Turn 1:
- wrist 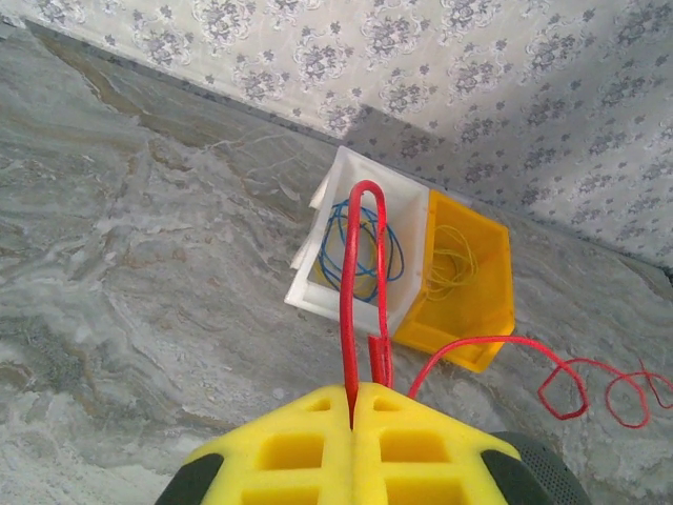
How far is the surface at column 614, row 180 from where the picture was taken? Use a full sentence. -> Along the camera's viewing axis, the surface at column 614, row 180 is 63.5 cm out.
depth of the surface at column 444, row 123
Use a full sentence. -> The camera is separated from the surface at column 444, row 123 by 56.0 cm.
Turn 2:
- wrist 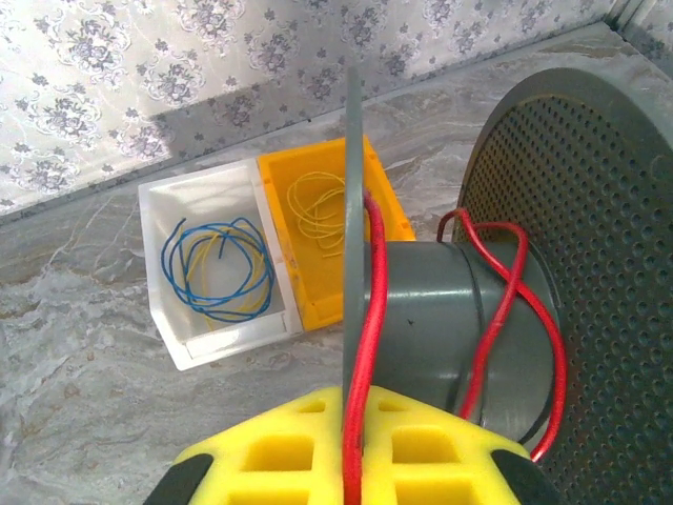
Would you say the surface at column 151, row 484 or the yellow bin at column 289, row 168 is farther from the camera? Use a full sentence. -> From the camera's viewpoint, the farther of the surface at column 151, row 484 and the yellow bin at column 289, row 168 is the yellow bin at column 289, row 168.
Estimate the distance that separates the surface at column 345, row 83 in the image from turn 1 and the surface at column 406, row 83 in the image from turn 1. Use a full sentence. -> The real-world distance between the surface at column 345, row 83 in the image from turn 1 and the surface at column 406, row 83 in the image from turn 1 is approximately 7.6 cm.
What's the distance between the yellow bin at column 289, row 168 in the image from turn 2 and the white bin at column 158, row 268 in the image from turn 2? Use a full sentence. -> Measured point to point, the yellow bin at column 289, row 168 in the image from turn 2 and the white bin at column 158, row 268 in the image from turn 2 are 16.6 cm apart.
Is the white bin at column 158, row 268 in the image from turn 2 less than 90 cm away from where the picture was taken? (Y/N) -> Y
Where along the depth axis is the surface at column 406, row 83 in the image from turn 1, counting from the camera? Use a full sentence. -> The depth of the surface at column 406, row 83 in the image from turn 1 is 51.1 cm.
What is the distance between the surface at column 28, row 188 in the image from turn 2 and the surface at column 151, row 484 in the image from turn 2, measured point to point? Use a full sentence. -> The 3D distance between the surface at column 28, row 188 in the image from turn 2 and the surface at column 151, row 484 in the image from turn 2 comes to 36.1 cm.
